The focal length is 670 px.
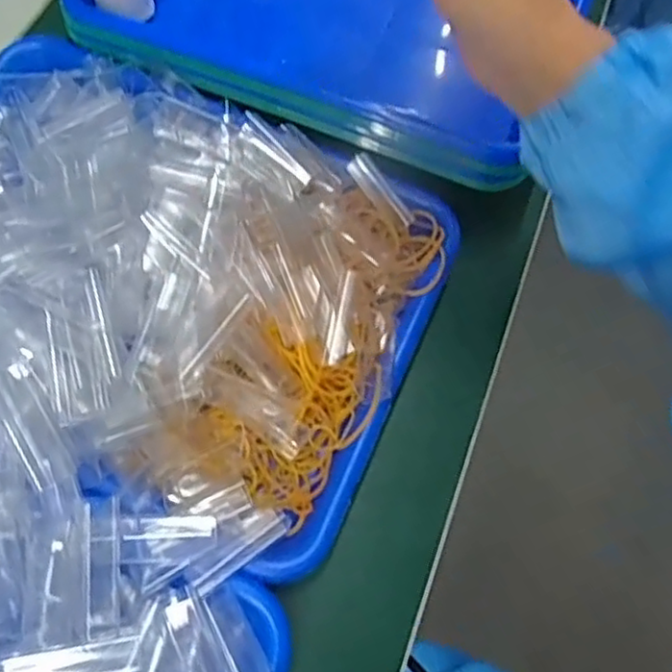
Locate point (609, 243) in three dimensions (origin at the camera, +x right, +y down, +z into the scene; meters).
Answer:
(0.128, -0.045, 0.337)

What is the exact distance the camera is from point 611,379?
98.3 cm

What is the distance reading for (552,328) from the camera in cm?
98.9

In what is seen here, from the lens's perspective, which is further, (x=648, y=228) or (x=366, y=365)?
(x=366, y=365)

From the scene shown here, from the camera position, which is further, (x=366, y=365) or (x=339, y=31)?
(x=339, y=31)

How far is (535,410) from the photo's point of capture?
3.381 feet

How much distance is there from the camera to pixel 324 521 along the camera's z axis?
1.152 ft

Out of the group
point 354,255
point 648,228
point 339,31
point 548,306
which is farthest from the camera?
point 548,306

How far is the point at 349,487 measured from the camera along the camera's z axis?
0.360 m

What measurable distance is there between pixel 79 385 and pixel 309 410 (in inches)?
4.86

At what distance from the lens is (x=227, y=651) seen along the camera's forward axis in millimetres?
304

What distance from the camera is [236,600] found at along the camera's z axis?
317 millimetres

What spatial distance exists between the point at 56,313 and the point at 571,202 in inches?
9.99

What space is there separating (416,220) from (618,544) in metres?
0.792

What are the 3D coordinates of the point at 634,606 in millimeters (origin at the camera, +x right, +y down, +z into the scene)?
(417, 383, 1032)

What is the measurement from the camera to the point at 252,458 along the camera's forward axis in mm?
356

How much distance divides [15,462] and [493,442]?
2.780 ft

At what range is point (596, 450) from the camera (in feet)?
3.335

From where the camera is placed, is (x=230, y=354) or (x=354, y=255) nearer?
(x=230, y=354)

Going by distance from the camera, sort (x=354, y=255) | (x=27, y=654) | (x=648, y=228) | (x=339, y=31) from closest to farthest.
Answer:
(x=27, y=654) < (x=648, y=228) < (x=354, y=255) < (x=339, y=31)

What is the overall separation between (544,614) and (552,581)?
0.049 metres

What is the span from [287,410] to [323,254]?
0.292ft

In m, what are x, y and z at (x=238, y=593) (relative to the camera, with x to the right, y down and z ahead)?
(-0.048, 0.122, 0.320)
